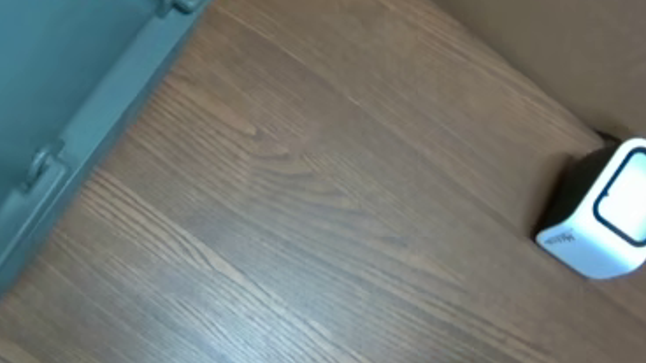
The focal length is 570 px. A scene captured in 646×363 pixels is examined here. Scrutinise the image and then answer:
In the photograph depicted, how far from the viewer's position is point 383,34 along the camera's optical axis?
2.089 feet

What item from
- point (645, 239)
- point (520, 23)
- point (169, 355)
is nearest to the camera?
point (169, 355)

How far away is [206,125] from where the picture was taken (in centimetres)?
53.9

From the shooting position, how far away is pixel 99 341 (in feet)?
1.495

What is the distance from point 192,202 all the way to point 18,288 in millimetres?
166

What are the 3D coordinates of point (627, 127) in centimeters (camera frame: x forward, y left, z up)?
(68.0, -33.3, 5.8)

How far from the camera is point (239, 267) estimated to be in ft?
1.690

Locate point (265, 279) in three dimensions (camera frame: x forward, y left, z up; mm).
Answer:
(521, 54, -91)

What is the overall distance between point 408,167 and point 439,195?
4.4 centimetres

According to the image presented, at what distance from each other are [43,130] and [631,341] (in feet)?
2.097

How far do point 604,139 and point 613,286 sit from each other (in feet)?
0.562

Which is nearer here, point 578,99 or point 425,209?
point 425,209

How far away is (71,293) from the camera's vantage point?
0.457 metres

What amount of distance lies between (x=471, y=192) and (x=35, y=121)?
0.436 meters

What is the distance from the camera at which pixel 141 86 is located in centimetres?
25.3

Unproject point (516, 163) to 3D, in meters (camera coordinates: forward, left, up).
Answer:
(0.655, -0.208, 0.018)

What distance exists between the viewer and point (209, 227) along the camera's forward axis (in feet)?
1.690

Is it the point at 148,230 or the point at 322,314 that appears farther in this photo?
the point at 322,314

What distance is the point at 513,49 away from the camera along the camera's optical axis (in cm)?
68.0

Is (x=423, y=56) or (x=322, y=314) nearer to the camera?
(x=322, y=314)

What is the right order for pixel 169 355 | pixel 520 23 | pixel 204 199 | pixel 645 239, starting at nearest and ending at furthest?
pixel 169 355 < pixel 204 199 < pixel 645 239 < pixel 520 23

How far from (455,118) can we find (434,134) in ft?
0.110

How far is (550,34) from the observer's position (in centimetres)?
64.0
